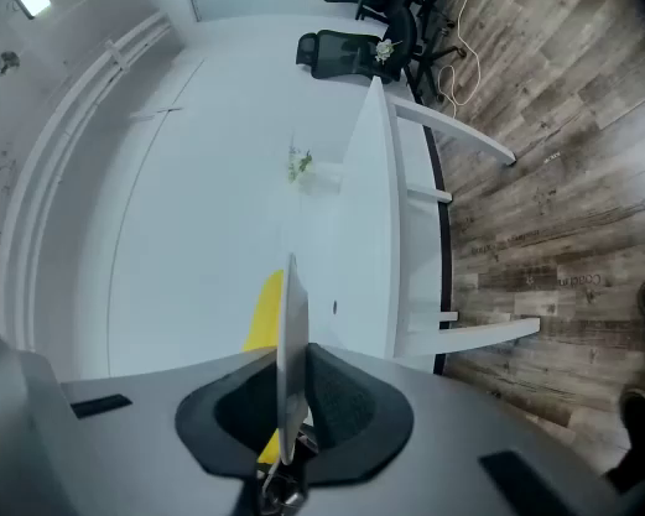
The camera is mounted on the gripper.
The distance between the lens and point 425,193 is 44.9 in.
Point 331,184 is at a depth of 43.3 in.
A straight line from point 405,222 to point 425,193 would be 36.7 in long.
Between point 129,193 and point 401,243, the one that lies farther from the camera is point 129,193.
